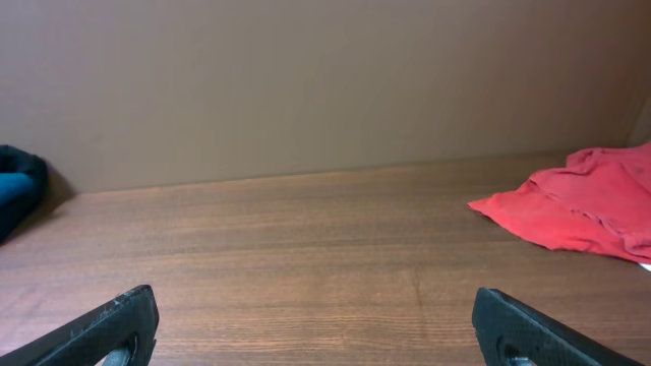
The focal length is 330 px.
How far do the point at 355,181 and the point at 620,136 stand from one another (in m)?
0.472

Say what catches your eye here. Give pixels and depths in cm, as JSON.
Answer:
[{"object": "brown wall", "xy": [304, 82], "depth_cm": 55.3}]

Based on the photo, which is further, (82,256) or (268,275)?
(82,256)

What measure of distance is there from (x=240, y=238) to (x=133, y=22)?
1.259 feet

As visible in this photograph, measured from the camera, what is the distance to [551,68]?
52.3 cm

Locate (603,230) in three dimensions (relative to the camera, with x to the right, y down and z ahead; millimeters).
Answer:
(324, 55, 376)

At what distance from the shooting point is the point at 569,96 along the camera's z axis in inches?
21.37

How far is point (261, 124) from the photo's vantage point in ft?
1.945

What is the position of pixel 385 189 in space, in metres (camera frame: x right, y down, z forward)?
(0.102, 0.012, 0.540)

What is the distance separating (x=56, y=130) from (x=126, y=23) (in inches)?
10.40

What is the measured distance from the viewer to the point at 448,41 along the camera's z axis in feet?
1.675

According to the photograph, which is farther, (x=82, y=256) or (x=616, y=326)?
(x=82, y=256)

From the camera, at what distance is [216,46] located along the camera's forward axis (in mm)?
531

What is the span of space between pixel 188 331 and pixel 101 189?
19.61 inches

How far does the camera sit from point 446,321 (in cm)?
30.0

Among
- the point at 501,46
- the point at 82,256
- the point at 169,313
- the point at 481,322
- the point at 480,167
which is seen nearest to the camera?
the point at 481,322

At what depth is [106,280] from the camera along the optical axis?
1.362 feet

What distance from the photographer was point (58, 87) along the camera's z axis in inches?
22.70
